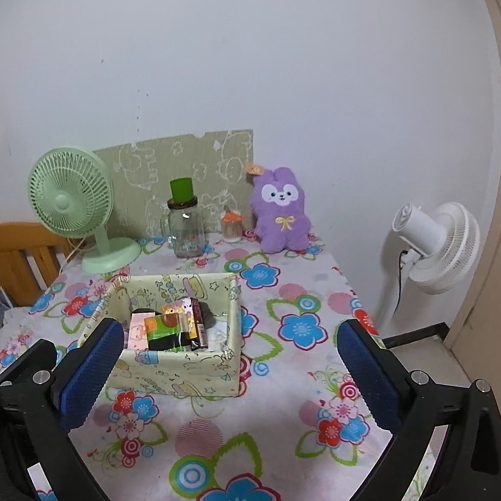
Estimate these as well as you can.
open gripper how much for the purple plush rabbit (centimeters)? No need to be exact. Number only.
12

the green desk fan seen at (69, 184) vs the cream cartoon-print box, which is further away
green desk fan

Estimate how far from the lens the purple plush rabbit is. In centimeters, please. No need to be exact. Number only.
62

